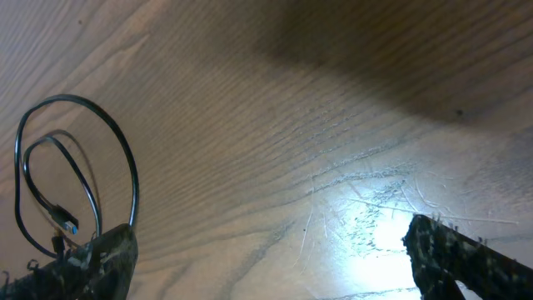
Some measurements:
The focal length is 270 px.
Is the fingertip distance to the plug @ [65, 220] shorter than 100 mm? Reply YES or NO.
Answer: NO
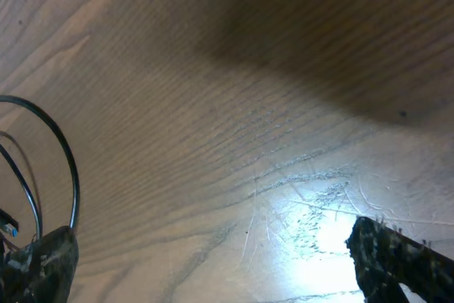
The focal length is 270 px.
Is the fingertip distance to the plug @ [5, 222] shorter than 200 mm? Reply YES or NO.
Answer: NO
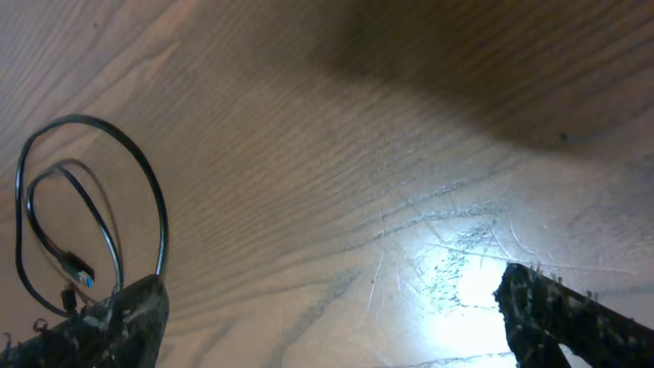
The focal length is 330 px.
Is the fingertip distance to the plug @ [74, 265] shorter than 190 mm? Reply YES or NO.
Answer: NO
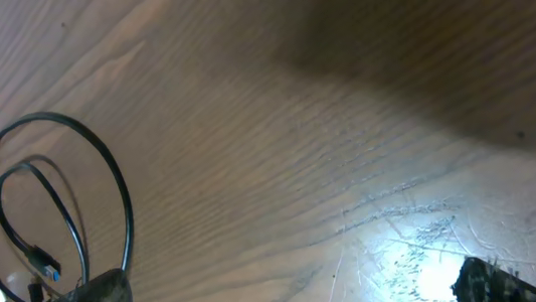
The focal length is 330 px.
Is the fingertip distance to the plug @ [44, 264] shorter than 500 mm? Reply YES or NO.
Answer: YES
